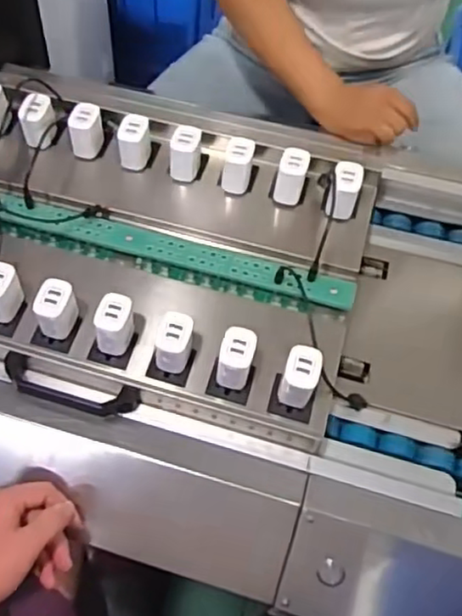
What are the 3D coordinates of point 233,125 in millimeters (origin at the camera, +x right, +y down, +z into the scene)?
(1, -222, 793)

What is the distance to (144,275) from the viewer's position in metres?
0.686

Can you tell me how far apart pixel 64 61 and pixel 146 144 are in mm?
405

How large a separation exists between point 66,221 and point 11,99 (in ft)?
0.541

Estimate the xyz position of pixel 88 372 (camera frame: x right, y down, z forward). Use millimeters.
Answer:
(-138, 63, 617)

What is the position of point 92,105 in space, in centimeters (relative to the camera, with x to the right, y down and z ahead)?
(-15.6, -22.7, 72.0)

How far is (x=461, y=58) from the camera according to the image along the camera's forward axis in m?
1.566

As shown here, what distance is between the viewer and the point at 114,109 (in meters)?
0.732

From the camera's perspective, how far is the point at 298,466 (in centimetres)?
60.8

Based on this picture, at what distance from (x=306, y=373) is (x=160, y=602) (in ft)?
2.004

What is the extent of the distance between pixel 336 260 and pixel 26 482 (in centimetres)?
39.2

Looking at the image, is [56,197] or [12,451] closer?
[12,451]

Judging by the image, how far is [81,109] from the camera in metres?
0.716

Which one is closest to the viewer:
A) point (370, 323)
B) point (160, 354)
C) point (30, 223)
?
point (160, 354)

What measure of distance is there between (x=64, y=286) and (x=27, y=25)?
1.657ft

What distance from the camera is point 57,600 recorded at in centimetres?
62.3

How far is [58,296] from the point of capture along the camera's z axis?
1.952 feet

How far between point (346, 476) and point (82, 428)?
0.830ft

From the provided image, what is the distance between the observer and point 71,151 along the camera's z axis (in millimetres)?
754

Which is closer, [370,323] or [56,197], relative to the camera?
[56,197]

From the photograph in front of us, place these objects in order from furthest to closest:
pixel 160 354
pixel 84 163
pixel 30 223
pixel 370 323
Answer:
pixel 370 323 > pixel 84 163 > pixel 30 223 > pixel 160 354

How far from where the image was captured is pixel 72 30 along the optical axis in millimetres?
1037

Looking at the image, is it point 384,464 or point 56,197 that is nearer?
point 384,464
